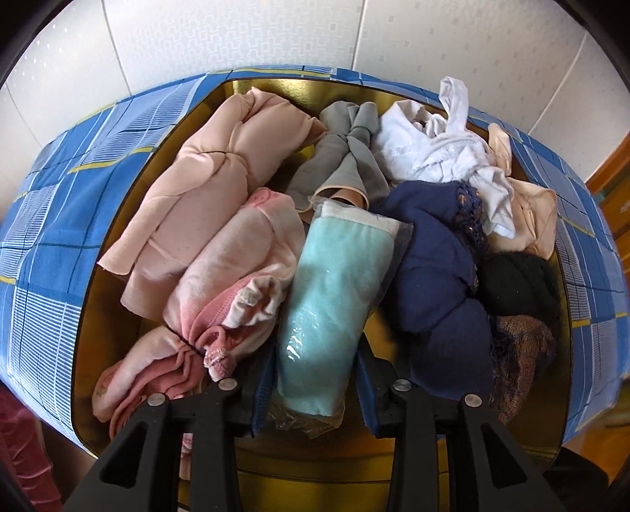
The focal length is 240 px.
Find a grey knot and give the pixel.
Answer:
(347, 158)

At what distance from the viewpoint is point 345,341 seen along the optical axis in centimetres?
9.0

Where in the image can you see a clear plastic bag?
[335, 299]

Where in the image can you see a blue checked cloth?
[51,221]

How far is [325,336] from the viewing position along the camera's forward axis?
9.0 cm

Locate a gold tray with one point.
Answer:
(99,315)

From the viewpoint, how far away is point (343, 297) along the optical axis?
3.55 inches

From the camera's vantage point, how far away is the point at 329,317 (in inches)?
3.55
